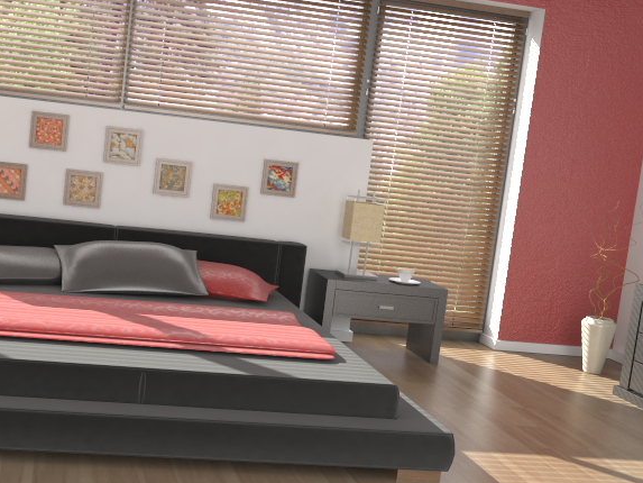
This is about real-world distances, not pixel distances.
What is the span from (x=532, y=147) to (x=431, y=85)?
0.73 metres

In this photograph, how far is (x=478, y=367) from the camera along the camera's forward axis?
5677 millimetres

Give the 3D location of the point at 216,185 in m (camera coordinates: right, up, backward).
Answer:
(-0.60, 0.32, -5.64)

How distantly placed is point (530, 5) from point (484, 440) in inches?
119

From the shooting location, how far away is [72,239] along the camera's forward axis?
5.29 metres

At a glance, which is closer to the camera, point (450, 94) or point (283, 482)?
point (283, 482)

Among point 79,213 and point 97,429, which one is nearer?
point 97,429

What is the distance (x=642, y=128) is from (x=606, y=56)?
51 cm

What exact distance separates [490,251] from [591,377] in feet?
3.49

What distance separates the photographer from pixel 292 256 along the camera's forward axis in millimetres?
5618

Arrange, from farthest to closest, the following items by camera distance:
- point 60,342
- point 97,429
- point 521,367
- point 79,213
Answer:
point 521,367 > point 79,213 > point 60,342 > point 97,429

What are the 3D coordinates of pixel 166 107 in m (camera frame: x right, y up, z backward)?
(-0.91, 0.79, -5.79)

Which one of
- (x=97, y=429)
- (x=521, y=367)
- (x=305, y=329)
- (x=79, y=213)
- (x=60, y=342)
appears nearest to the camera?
(x=97, y=429)

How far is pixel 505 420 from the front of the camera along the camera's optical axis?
4554mm

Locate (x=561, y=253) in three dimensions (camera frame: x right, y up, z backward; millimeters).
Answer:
(1499, -75, -6364)

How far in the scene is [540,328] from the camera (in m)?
6.39

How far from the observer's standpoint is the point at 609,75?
6298 mm

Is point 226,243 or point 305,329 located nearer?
point 305,329

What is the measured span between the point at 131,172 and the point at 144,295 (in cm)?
99

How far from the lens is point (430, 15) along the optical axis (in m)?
6.14

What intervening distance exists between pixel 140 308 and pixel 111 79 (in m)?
1.93

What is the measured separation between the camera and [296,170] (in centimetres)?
575

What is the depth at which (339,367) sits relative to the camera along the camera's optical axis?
3.76m
